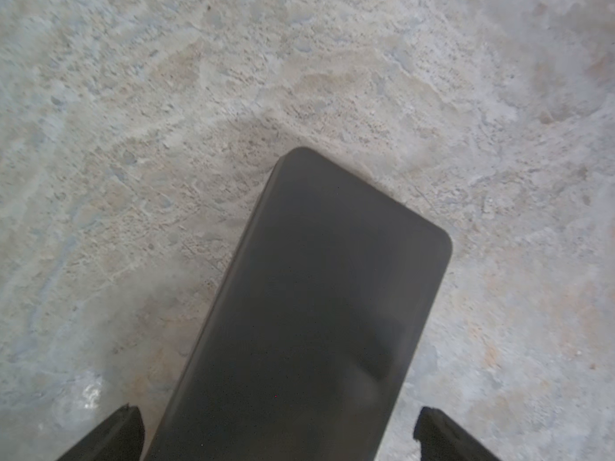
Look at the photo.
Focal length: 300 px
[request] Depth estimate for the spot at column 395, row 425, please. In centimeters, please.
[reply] 12.5cm
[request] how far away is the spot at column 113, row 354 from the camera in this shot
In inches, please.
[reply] 3.7in
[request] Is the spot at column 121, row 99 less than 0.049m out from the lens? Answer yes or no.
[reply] no
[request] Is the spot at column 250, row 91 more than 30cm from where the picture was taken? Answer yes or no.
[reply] no
